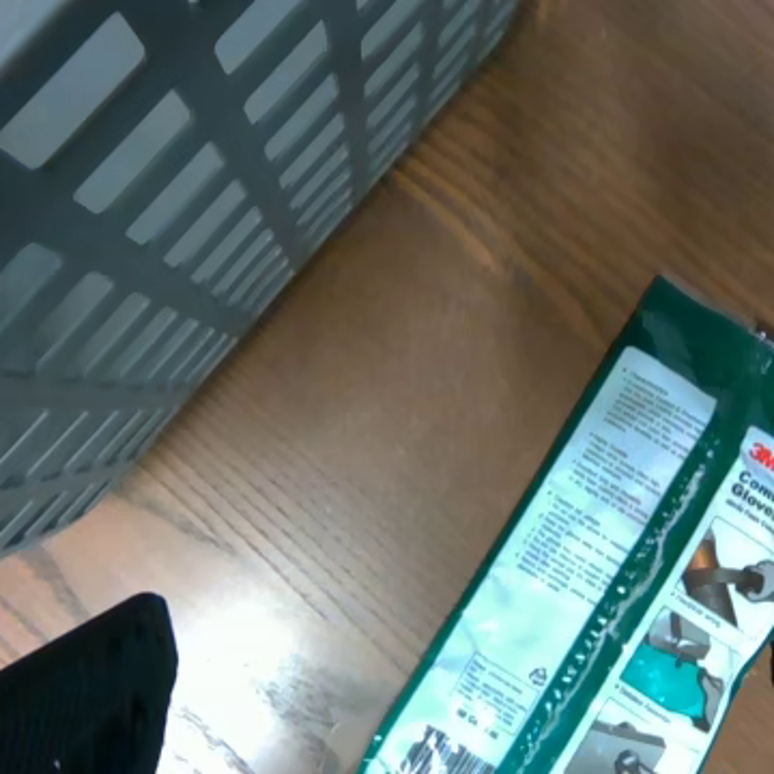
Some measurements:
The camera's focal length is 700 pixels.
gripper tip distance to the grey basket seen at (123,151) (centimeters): 9.9
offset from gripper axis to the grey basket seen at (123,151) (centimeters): left by 6.0 / up by 5.6
